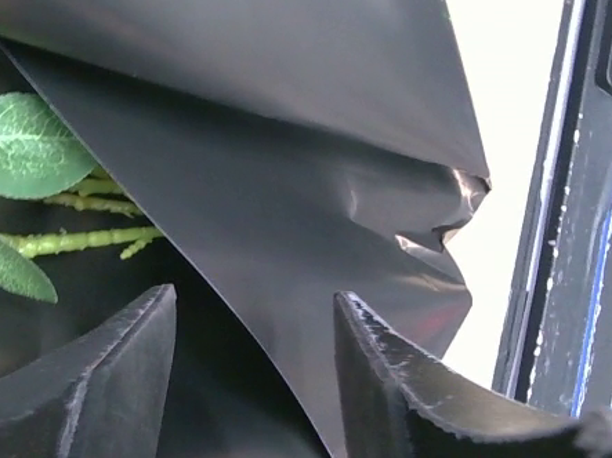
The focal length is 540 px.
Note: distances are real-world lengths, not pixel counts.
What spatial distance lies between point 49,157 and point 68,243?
50 mm

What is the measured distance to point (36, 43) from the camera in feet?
0.450

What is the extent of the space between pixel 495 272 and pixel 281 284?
0.754 feet

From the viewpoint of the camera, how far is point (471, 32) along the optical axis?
13.51 inches

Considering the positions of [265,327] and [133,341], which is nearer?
[133,341]

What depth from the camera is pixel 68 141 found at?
6.10 inches

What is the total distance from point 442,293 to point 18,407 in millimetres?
238

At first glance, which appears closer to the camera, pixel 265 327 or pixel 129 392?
pixel 129 392

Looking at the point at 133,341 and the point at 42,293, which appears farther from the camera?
the point at 42,293

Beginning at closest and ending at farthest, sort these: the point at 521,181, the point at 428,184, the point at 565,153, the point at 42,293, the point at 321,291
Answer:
the point at 42,293, the point at 321,291, the point at 428,184, the point at 521,181, the point at 565,153

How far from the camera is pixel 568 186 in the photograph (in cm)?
41.3

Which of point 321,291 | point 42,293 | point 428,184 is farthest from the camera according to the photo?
point 428,184

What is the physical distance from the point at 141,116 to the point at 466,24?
24.5 centimetres

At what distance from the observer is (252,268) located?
0.183 m

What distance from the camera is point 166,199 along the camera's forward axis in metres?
0.168

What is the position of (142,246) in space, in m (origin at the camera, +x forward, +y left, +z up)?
(0.213, 0.065, -0.007)

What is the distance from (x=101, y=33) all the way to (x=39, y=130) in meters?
0.036

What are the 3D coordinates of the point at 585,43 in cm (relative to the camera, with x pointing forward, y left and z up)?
(41.6, -21.5, 14.3)

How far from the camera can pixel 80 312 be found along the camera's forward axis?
8.01 inches

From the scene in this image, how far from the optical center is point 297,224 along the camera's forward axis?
22.0cm

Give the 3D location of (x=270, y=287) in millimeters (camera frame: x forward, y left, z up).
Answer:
(184, 12, -20)

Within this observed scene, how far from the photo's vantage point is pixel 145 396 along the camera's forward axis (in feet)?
0.367

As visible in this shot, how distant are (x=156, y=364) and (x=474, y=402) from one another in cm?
7.4
